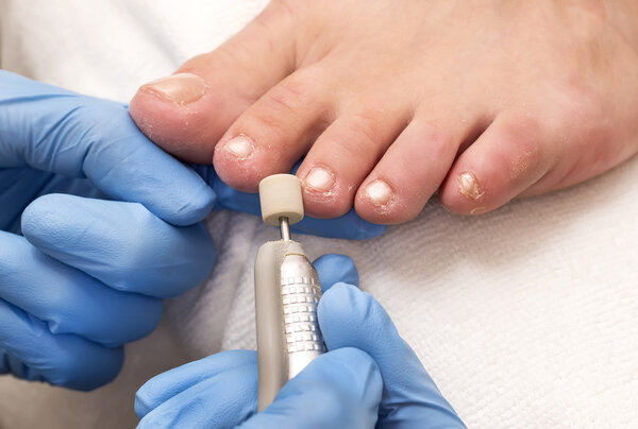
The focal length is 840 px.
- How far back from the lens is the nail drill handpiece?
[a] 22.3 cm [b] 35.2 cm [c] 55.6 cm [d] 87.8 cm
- a
